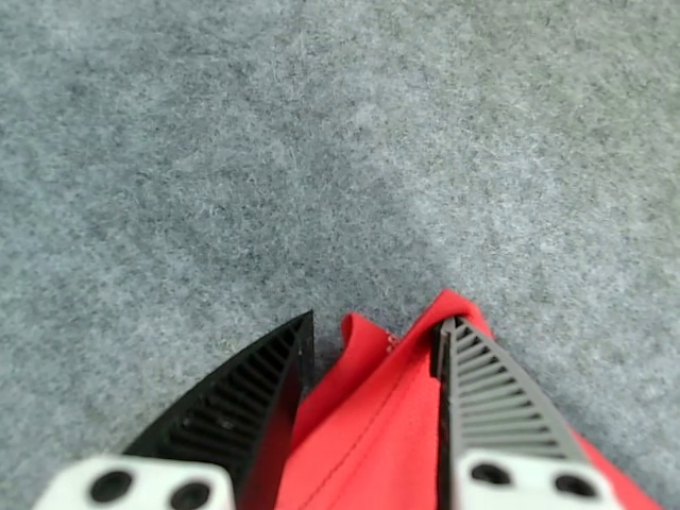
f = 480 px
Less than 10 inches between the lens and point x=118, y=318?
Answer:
Yes.
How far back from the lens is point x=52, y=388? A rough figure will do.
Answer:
5 inches.
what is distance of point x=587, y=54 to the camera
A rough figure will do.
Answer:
6 inches.
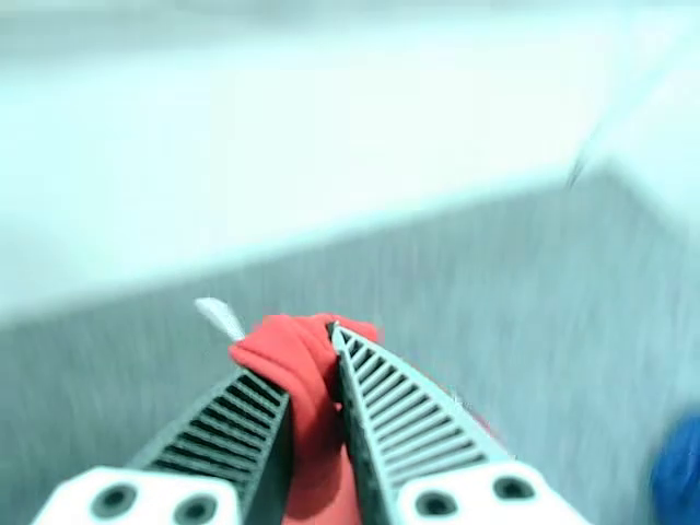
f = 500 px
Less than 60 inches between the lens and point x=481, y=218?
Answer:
Yes.
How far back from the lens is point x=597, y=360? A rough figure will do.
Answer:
20 inches.
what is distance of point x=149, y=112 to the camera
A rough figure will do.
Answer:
17 inches.
